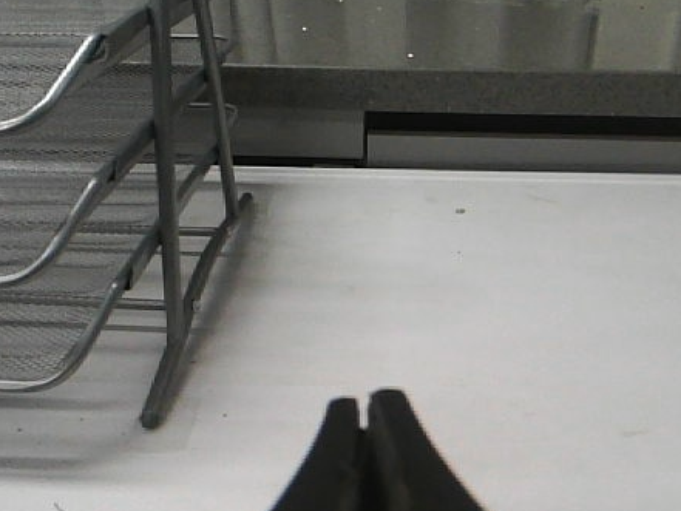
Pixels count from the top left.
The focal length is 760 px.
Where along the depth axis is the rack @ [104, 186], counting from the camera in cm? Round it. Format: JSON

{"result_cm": 34}

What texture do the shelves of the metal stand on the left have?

A fine wire mesh

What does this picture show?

It shows a gripper's view of a nearly bare white surface with a grey metal tiered rack at the left side.

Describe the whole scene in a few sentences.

A mostly empty white surface fills the view, with a tiered metal mesh rack standing on the left. Behind the surface is a dark grey speckled ledge with a shiny, reflective area above it. The dark, blurry tips of a gripper poke in at the bottom.

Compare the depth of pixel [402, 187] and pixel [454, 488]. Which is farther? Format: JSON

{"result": "pixel [402, 187]"}

